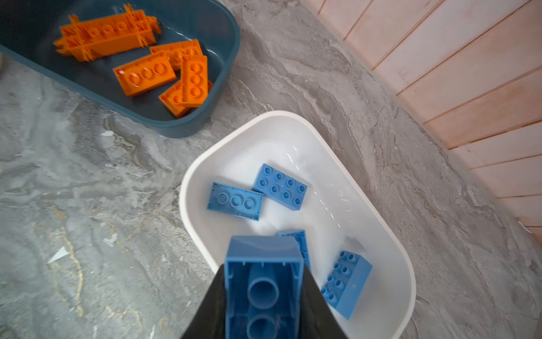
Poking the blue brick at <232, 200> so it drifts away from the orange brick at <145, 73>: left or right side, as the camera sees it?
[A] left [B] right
[A] left
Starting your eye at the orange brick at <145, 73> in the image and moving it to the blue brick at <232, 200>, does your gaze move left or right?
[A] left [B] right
[B] right
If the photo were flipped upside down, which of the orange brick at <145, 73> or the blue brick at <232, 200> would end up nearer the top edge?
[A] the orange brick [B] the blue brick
[B] the blue brick
